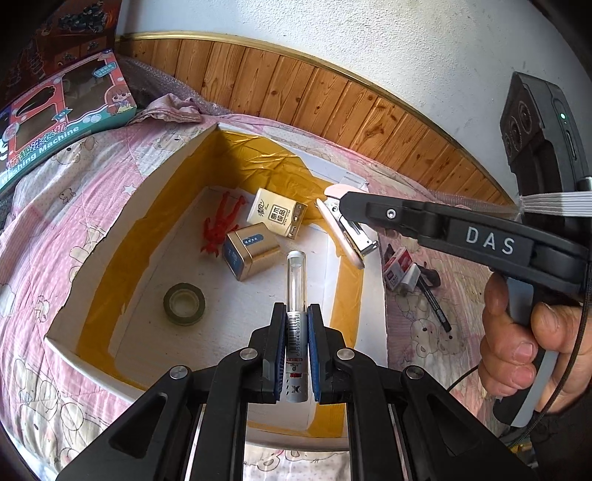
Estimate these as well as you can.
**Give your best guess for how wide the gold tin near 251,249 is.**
68 mm.

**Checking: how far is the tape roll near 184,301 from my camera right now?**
226 mm.

